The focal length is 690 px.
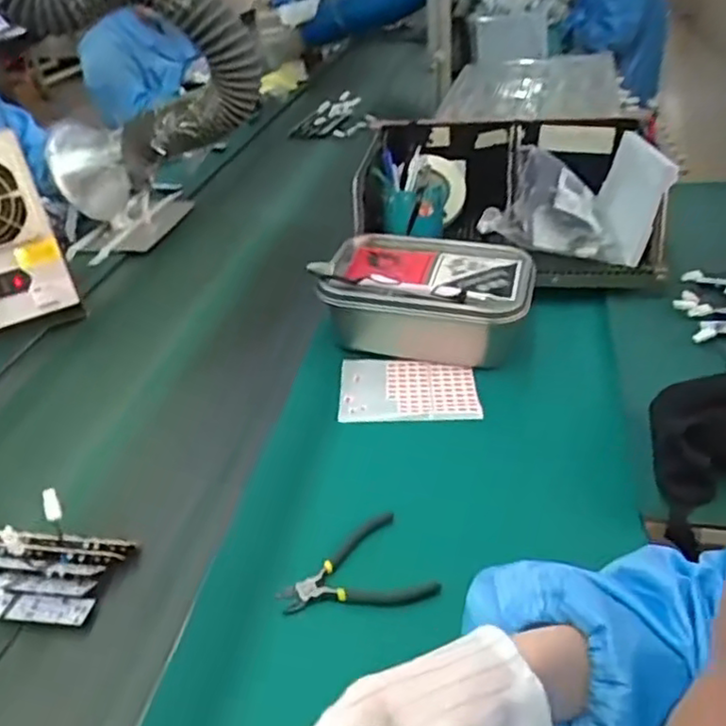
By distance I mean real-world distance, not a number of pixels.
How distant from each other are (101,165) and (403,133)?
504mm

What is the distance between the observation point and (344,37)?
2620 mm

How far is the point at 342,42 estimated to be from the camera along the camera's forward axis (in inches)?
105.15

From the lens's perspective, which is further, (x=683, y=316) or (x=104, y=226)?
(x=104, y=226)

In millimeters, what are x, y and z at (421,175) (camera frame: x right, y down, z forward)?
(89, -284, 1039)

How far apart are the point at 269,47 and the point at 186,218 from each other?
1404 millimetres

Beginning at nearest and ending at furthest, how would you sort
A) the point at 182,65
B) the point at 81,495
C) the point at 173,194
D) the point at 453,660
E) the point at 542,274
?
the point at 453,660, the point at 81,495, the point at 542,274, the point at 173,194, the point at 182,65

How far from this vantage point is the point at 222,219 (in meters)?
1.463

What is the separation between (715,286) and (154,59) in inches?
80.09

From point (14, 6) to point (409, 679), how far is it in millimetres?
1101

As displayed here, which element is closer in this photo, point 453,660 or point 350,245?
point 453,660

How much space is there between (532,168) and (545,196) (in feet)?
0.153

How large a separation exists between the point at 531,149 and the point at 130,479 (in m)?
0.737

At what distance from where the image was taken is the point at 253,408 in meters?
0.893

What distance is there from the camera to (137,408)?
0.862 m

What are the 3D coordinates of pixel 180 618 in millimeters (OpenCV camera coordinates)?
(-168, 235, 631)

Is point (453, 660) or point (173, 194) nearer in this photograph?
point (453, 660)

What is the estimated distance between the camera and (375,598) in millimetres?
554

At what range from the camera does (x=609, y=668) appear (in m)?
0.376

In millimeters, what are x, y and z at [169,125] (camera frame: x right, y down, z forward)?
(-317, -389, 1122)

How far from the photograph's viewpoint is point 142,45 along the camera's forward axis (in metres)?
2.316

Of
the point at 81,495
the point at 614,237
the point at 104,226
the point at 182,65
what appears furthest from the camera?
the point at 182,65

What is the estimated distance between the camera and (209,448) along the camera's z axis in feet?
2.914
